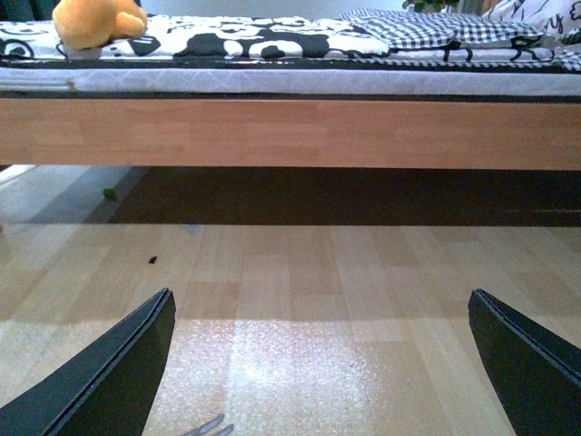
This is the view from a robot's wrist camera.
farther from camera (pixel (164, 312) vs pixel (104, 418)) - pixel (164, 312)
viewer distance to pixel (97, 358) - 7.2 centimeters
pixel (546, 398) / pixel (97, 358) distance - 9.3 centimeters
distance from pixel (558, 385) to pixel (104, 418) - 9.1 centimeters
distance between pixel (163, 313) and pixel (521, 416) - 8.9 centimeters
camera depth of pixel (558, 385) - 7.2 centimeters
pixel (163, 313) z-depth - 9.3 centimeters
